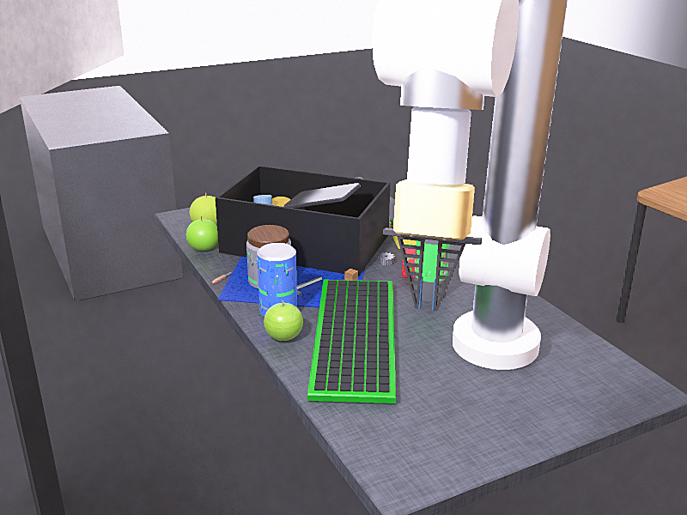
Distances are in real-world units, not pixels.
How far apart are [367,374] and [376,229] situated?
45.5 cm

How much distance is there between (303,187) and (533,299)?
21.75 inches

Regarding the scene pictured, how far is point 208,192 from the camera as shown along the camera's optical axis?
12.001ft

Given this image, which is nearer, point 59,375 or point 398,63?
point 398,63

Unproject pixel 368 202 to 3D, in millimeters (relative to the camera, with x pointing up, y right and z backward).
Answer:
(115, 53, -1661)

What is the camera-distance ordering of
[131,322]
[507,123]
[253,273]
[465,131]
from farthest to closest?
1. [131,322]
2. [253,273]
3. [507,123]
4. [465,131]

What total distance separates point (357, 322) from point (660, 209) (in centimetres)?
143.2

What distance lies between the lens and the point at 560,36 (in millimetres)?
1072

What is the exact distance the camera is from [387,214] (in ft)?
5.413

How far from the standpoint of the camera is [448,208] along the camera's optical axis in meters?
0.776

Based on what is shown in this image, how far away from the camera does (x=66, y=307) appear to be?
2709 millimetres

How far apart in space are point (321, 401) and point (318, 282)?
0.369m

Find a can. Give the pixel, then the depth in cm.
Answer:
[276, 275], 132.4 cm

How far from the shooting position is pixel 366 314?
4.443ft

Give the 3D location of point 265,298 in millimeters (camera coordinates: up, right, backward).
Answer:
(-70, -133, -1350)

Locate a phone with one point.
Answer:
(323,196)

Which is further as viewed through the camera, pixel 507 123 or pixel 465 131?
pixel 507 123

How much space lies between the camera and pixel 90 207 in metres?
2.631

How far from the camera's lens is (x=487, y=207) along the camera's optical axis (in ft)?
3.866
